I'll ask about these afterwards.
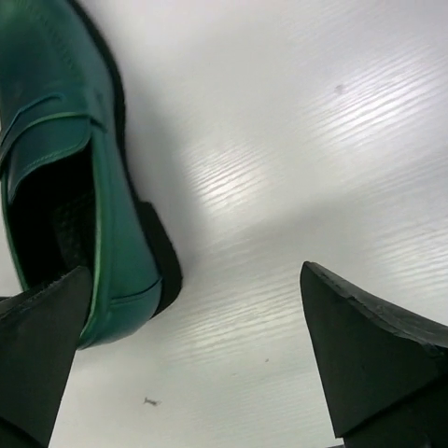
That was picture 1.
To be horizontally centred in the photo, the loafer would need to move right.
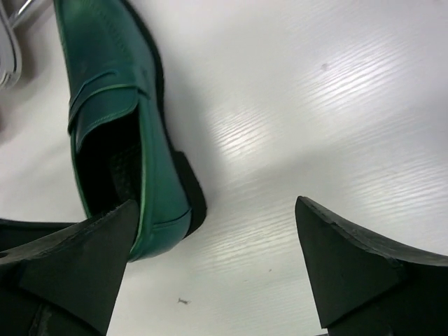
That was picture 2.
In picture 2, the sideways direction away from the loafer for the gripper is right.
